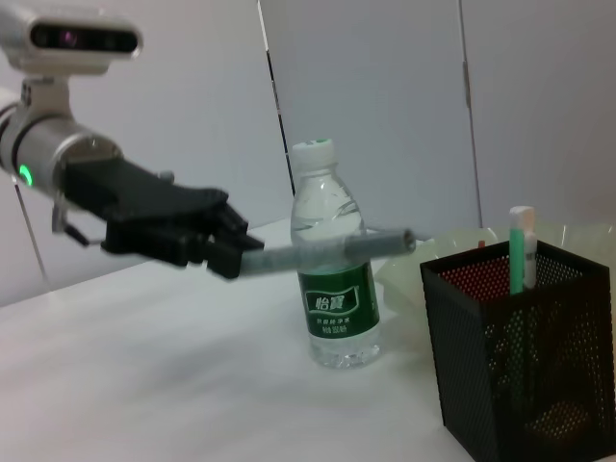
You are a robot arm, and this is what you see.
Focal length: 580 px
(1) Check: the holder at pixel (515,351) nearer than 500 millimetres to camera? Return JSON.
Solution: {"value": true}
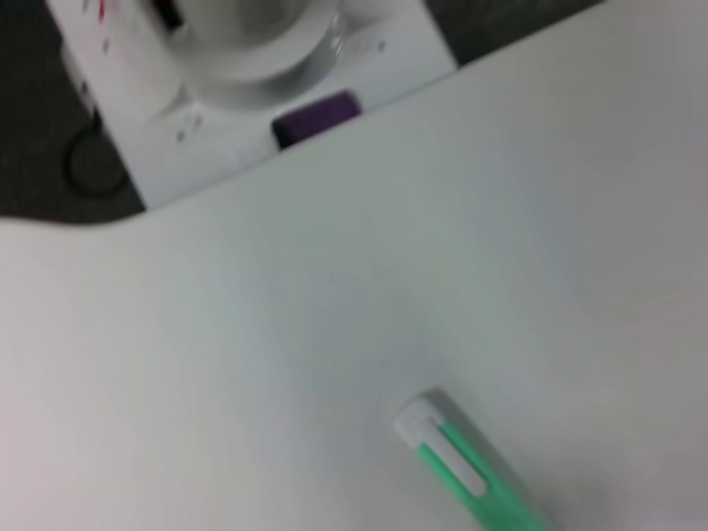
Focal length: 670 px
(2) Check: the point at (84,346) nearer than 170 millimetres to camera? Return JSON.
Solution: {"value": false}
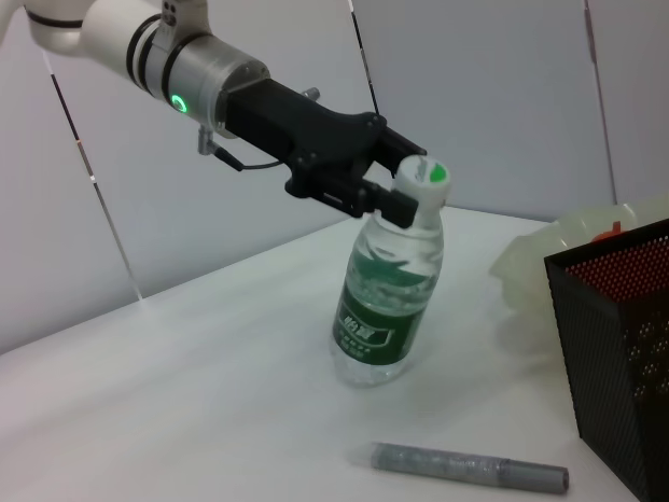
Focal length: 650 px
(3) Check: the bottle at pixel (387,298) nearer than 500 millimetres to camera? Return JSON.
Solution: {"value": true}
